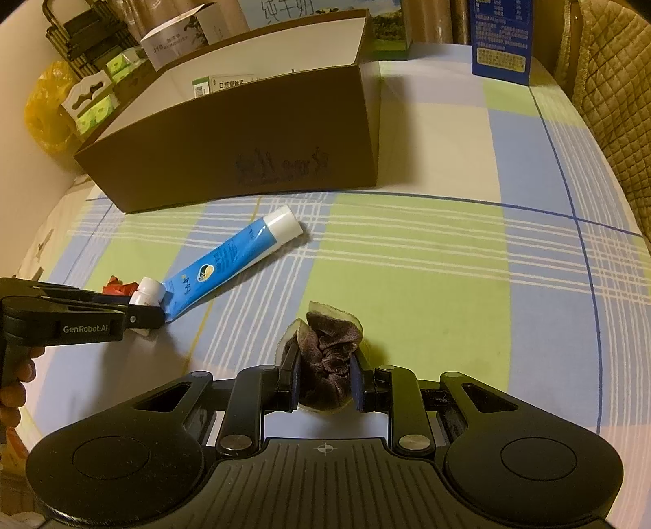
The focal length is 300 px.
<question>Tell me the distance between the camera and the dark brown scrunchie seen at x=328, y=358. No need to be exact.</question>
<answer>~13 cm</answer>
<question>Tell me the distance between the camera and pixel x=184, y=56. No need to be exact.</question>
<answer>~35 cm</answer>
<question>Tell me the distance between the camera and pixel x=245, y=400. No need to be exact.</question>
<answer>~8 cm</answer>
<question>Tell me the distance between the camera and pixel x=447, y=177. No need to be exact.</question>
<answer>~25 cm</answer>
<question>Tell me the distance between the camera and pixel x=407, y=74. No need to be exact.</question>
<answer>~37 cm</answer>
